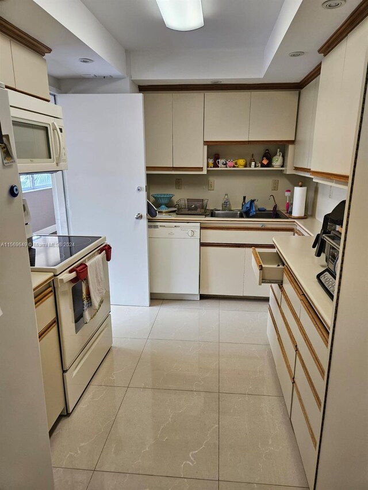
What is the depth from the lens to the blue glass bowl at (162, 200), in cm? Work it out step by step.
Edge pixels: (151, 196), (173, 196)
Physical size across the line of sight: about 25.0 cm
Size in pixels = 173 - 151 = 22 px
Focal length: about 310 px
Distance from the camera = focal length * physical size / size in pixels = 310 * 25.0 / 22 = 352.3 cm
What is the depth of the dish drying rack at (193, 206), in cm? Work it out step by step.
Edge pixels: (175, 206), (207, 206)
Physical size across the line of sight: about 35.4 cm
Size in pixels = 207 - 175 = 32 px
Distance from the camera = focal length * physical size / size in pixels = 310 * 35.4 / 32 = 342.9 cm
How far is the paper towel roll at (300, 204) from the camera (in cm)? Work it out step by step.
Edge pixels: (300, 186), (298, 217)
Physical size across the line of sight: about 30.6 cm
Size in pixels = sqrt((300 - 298)^2 + (217 - 186)^2) = 31 px
Distance from the camera = focal length * physical size / size in pixels = 310 * 30.6 / 31 = 306.0 cm
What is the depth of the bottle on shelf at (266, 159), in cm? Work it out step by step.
Edge pixels: (266, 149), (265, 167)
Physical size across the line of sight: about 19.9 cm
Size in pixels = sqrt((266 - 265)^2 + (167 - 149)^2) = 18 px
Distance from the camera = focal length * physical size / size in pixels = 310 * 19.9 / 18 = 342.7 cm
